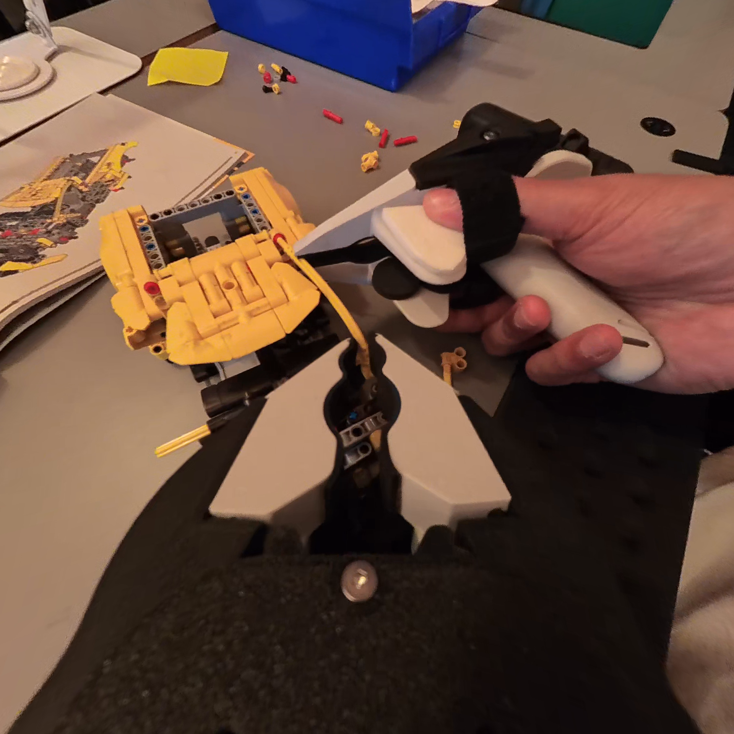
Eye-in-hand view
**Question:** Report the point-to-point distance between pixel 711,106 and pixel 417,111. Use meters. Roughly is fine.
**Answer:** 0.34 m

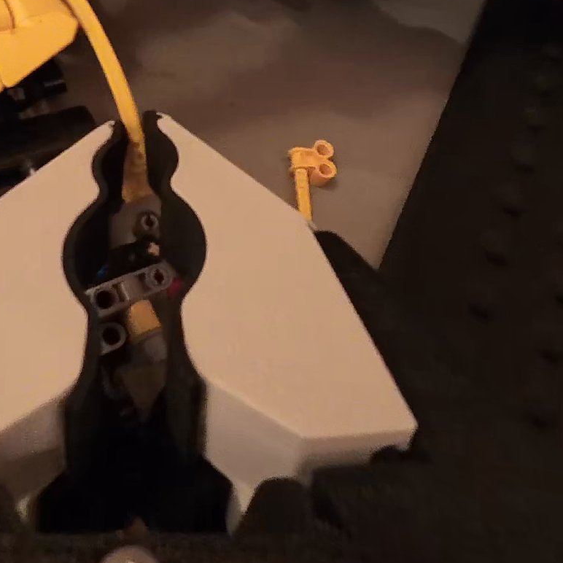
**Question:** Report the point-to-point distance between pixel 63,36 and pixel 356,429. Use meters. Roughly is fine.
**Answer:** 0.11 m

